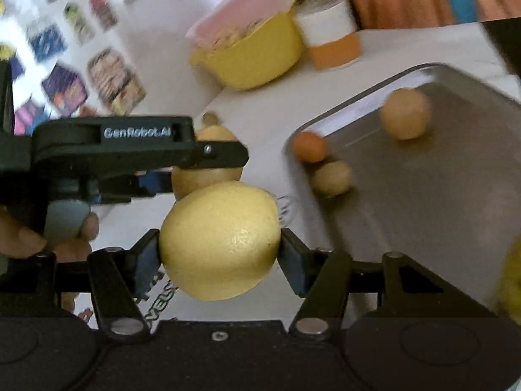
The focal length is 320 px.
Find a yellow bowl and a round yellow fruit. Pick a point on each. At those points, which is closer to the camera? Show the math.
Yellow bowl: pixel (262, 56), depth: about 45.4 cm
Round yellow fruit: pixel (220, 237), depth: about 11.3 cm
Compare the depths: 11.3 < 45.4
Answer: round yellow fruit
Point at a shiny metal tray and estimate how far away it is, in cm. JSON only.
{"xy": [449, 199], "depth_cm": 17.2}
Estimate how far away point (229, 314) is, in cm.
19.9
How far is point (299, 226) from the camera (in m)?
0.236
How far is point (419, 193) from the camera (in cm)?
19.3
